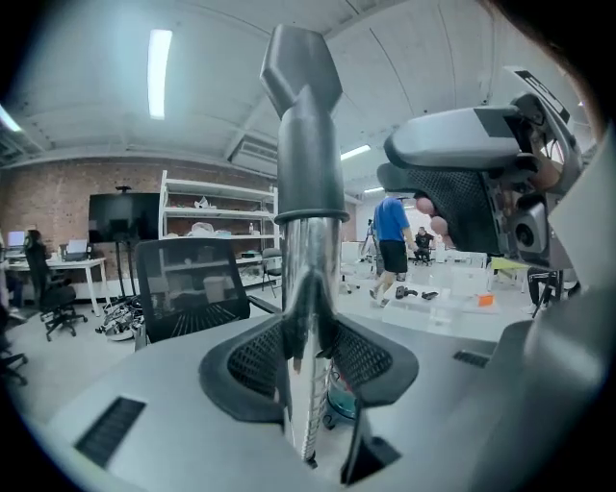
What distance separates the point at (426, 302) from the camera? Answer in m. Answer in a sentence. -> Seen from the camera, the point at (426, 302) lies at a depth of 1.046m.
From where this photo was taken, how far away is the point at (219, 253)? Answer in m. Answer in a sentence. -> In camera coordinates, the point at (219, 253) has a depth of 0.740m.
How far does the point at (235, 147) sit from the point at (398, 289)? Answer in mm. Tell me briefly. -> Straight-line distance, the point at (398, 289) to the point at (235, 147): 3575mm.
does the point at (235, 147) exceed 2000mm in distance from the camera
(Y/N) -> Y
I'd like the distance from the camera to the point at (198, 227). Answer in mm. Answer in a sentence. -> Seen from the camera, the point at (198, 227) lies at a depth of 2090mm.
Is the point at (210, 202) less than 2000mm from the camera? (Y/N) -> N
